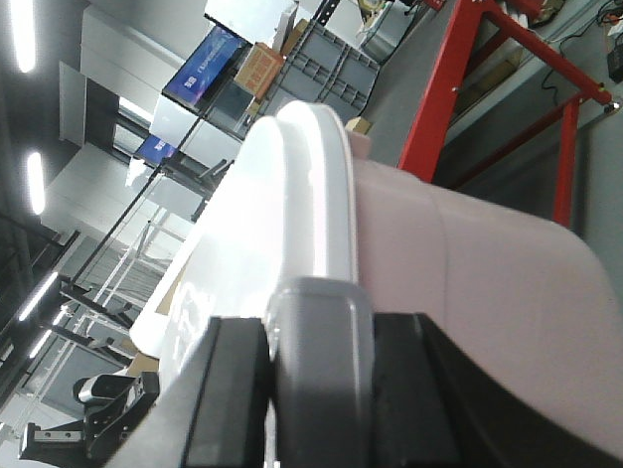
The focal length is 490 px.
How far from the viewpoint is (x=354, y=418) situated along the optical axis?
0.09 metres

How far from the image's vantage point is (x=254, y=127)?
8.86 inches

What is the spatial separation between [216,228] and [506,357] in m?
0.17

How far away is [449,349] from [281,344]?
3.2cm

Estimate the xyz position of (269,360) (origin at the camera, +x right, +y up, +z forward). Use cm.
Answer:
(-0.8, -2.5, 9.9)

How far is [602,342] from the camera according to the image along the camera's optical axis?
7.94 inches

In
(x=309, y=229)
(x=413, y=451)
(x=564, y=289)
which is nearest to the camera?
(x=413, y=451)

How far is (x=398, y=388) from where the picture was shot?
0.08 m

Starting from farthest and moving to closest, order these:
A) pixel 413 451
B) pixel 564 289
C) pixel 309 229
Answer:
pixel 564 289 > pixel 309 229 > pixel 413 451

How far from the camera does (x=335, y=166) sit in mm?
161

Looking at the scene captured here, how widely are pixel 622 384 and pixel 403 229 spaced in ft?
0.37

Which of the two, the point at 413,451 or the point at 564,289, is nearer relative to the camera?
the point at 413,451

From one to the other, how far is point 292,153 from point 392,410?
0.345ft

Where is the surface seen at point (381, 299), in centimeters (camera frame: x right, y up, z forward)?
(2.1, -2.0, 15.2)

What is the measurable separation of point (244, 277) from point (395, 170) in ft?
0.24

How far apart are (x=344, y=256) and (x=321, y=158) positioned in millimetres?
38

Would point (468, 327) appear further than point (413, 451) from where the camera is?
Yes

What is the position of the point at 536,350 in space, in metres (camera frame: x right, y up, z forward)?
(0.084, -0.043, 0.186)

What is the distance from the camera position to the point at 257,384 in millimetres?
88

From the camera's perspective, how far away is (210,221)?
31.3 cm

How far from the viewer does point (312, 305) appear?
10.0 centimetres

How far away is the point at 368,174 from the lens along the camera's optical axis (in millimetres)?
177
